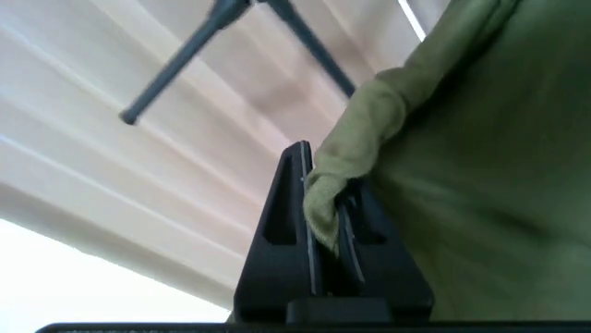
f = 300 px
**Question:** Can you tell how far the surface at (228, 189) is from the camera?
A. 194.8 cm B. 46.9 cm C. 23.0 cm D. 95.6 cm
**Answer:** D

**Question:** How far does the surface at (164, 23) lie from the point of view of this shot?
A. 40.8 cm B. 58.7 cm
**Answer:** B

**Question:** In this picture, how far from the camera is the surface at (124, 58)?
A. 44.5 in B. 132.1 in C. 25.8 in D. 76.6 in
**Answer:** C

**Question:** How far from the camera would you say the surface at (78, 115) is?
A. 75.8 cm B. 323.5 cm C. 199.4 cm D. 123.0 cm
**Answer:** A

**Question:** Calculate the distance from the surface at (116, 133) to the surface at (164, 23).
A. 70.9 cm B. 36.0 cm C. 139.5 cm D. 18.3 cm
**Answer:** B

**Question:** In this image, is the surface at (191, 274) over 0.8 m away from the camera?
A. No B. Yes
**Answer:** B

